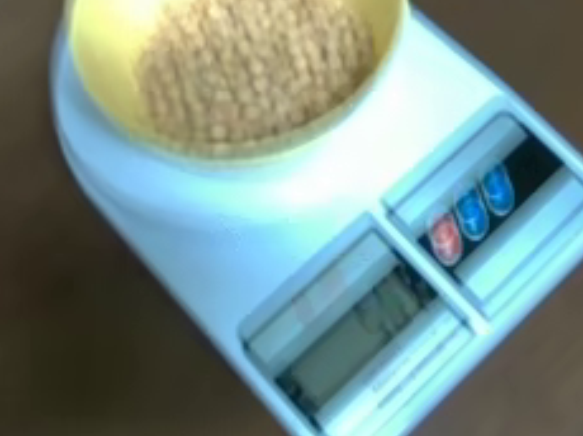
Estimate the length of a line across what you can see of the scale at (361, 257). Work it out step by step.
True size ≈ 15.4 cm
Edge pixels: (172, 294), (438, 29)
Size in pixels = √((438 − 172)² + (294 − 29)²) = 375 px
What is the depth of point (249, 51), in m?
0.32
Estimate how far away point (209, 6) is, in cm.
33.6
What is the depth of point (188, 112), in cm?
31.2
